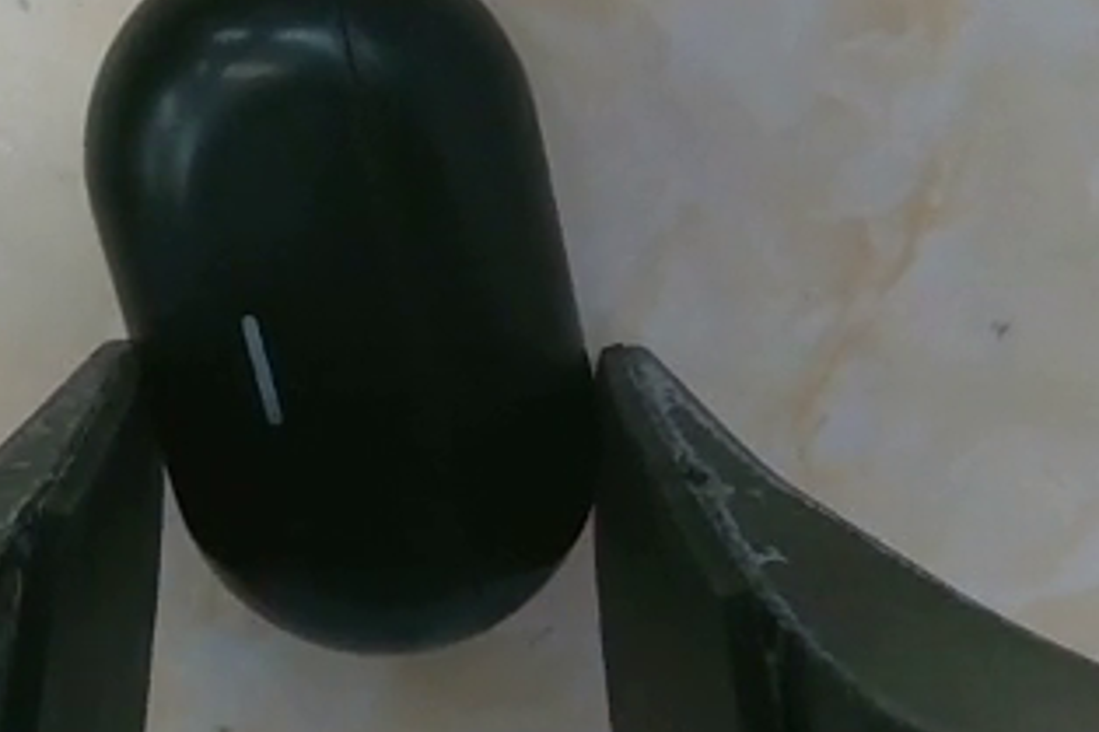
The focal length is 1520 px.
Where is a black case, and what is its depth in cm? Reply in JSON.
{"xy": [344, 285], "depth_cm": 12.5}
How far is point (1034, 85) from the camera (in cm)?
14.6
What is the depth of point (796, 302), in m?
0.15
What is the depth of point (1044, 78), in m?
0.15
